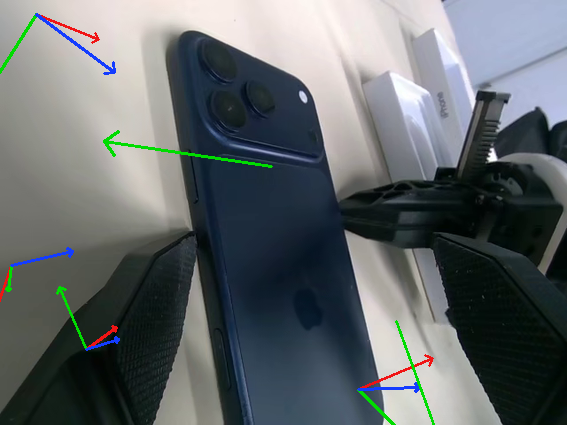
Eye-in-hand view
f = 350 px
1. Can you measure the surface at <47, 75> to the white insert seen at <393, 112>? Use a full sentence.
The distance from the surface at <47, 75> to the white insert seen at <393, 112> is 202 mm.
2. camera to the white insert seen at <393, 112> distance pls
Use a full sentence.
The distance from the camera to the white insert seen at <393, 112> is 234 mm.
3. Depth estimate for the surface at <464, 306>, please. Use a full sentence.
The distance between the lens and the surface at <464, 306> is 85 mm.
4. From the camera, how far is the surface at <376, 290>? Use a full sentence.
The camera's distance to the surface at <376, 290> comes out to 187 mm.
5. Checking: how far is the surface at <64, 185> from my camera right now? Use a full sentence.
The surface at <64, 185> lies at roughly 84 mm from the camera.
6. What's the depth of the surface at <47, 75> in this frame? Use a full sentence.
The camera sees the surface at <47, 75> at a depth of 87 mm.
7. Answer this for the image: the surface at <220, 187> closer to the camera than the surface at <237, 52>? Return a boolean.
true
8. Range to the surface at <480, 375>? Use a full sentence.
Seen from the camera, the surface at <480, 375> lies at a depth of 77 mm.
